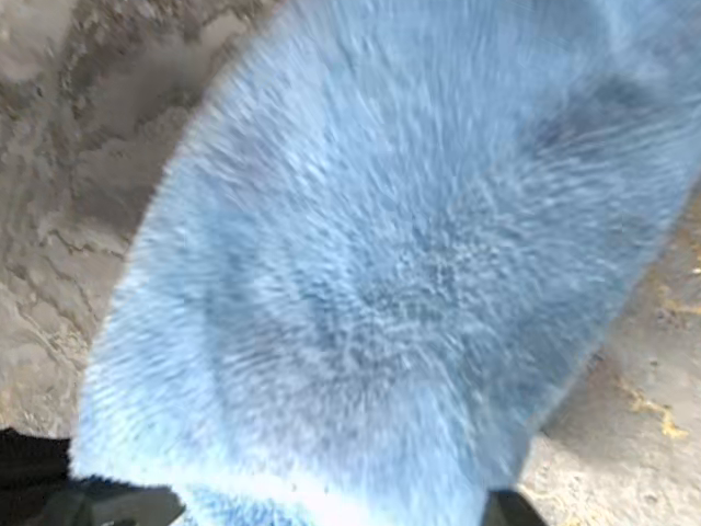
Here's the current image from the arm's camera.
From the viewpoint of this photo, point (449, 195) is 7 inches away.
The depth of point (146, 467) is 7 inches.
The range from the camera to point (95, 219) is 15 inches.
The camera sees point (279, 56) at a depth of 7 inches.
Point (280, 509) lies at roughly 7 inches from the camera.
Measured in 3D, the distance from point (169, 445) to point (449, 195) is 3 inches.
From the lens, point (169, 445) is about 7 inches away.
